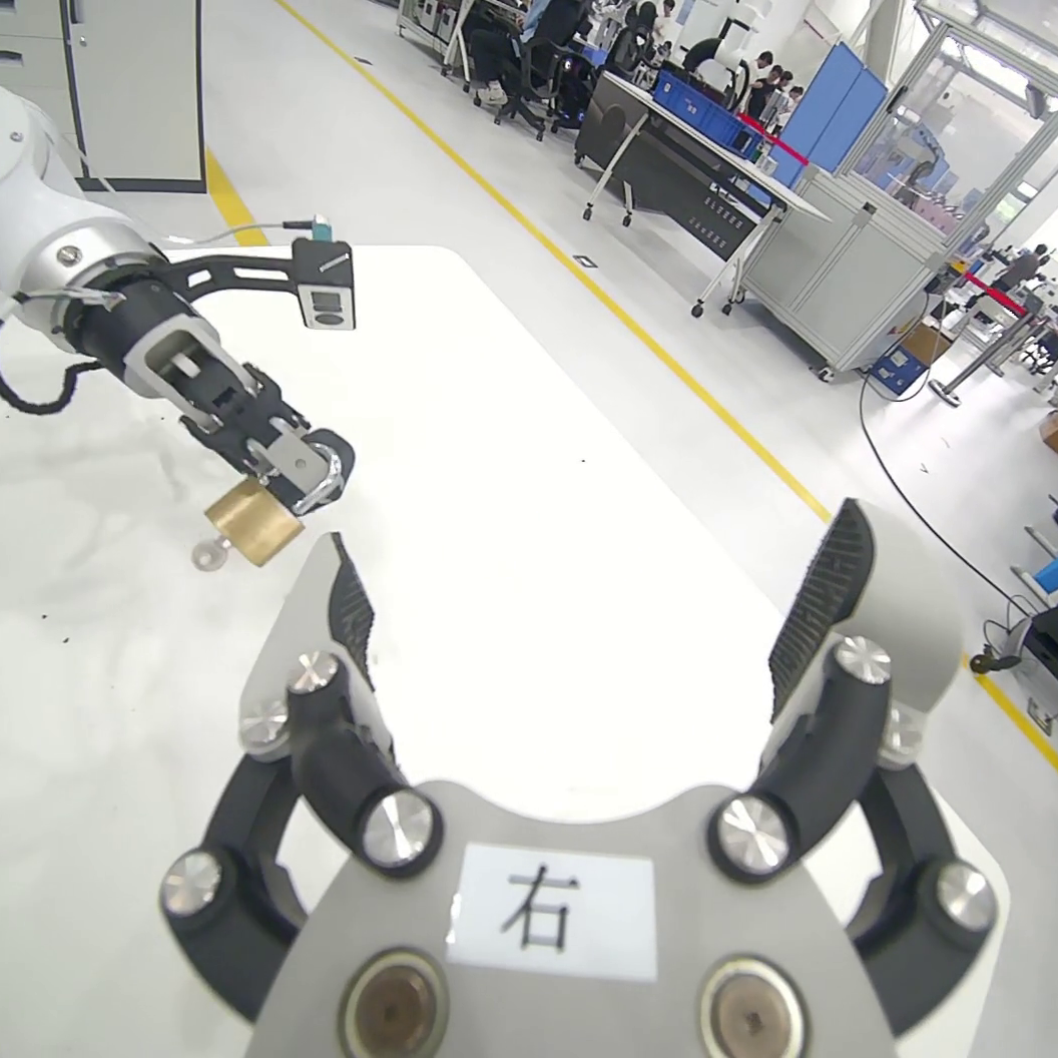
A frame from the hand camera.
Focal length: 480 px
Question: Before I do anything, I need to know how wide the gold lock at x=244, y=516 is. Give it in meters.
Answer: 0.044 m wide.

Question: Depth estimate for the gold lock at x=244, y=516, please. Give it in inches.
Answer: About 10.3 in.

